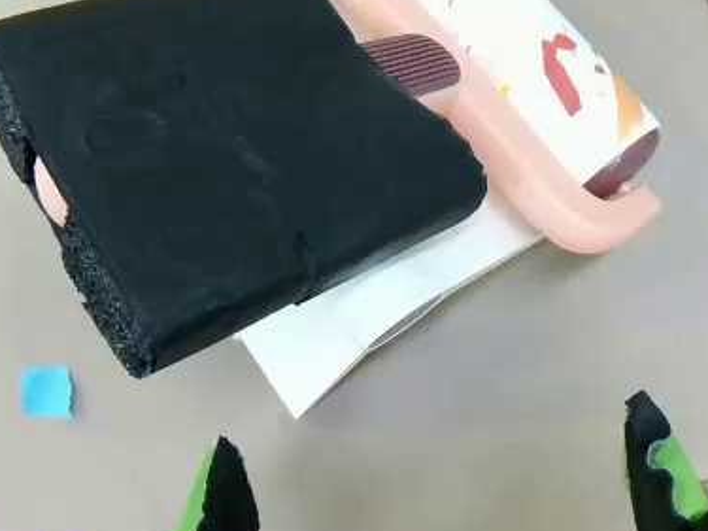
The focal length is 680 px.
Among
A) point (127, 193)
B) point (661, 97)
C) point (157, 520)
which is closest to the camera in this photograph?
point (127, 193)

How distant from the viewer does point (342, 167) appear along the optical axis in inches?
5.28

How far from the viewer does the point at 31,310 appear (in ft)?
0.902

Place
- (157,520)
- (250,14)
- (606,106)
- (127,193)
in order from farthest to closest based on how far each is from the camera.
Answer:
(157,520), (606,106), (250,14), (127,193)

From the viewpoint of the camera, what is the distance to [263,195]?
125 mm

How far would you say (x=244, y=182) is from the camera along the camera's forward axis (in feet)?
0.408

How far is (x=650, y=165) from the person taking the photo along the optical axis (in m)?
0.230

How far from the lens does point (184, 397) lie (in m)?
0.257

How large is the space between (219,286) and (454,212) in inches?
2.27

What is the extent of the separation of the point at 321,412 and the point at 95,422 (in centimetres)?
9.7

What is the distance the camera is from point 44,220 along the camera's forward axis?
27.7 cm

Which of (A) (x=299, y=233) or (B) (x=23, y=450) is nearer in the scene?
(A) (x=299, y=233)

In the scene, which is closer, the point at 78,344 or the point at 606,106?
the point at 606,106

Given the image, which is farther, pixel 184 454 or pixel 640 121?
pixel 184 454

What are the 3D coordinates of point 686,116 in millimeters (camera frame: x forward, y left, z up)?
(229, -123, 54)

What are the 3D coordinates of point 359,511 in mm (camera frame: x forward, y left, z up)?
(241, -2, -90)

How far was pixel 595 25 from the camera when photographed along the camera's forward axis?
0.239 meters

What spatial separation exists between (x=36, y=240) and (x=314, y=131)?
0.193 metres

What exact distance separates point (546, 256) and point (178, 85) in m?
0.152

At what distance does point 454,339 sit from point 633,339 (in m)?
0.064

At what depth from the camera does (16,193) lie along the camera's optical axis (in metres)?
0.282

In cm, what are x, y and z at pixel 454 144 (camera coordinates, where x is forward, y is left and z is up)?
(14.9, -2.2, 2.7)

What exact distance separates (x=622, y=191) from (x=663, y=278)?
0.173 feet
